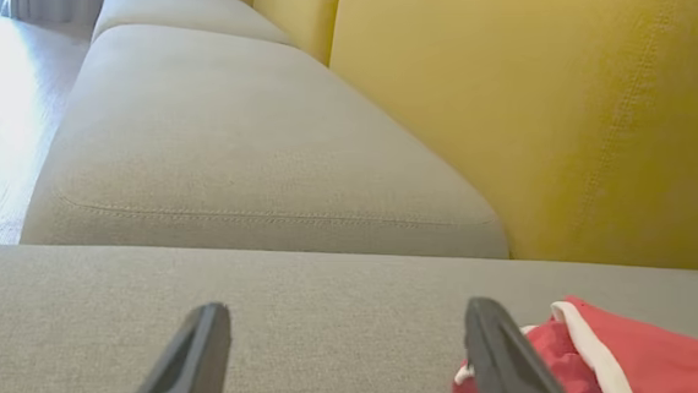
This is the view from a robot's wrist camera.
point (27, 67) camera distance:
2403 millimetres
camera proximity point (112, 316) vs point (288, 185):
point (112, 316)
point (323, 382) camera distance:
316 millimetres
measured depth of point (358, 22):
1495 millimetres
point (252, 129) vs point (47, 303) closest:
point (47, 303)
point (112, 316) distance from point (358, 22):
1256 millimetres
